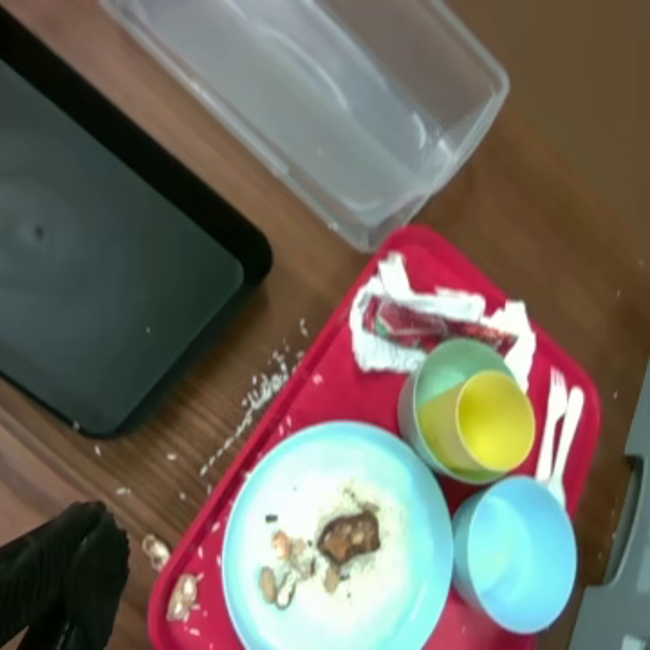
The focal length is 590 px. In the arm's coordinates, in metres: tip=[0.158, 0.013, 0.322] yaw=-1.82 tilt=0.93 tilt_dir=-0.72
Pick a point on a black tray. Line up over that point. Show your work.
Black tray: pixel (20, 217)
Where the gripper would land: (122, 532)
Error right in the picture ~ -0.093 m
Error up in the picture ~ 0.197 m
Picture right, in the arm's axes = (cos(yaw), sin(yaw)) = (cos(-1.82), sin(-1.82)) = (-0.247, -0.969)
Picture up, in the arm's axes = (-sin(yaw), cos(yaw)) = (0.969, -0.247)
Move = error right * picture right + error up * picture up = -0.093 * (-0.247, -0.969) + 0.197 * (0.969, -0.247) = (0.214, 0.041) m
Target = tip + move = (0.158, 0.013) + (0.214, 0.041) = (0.372, 0.054) m
Distance to move = sqrt(0.214**2 + 0.041**2) = 0.218 m
Lined up to begin with (within 0.02 m)? 0.218 >= 0.02, so no
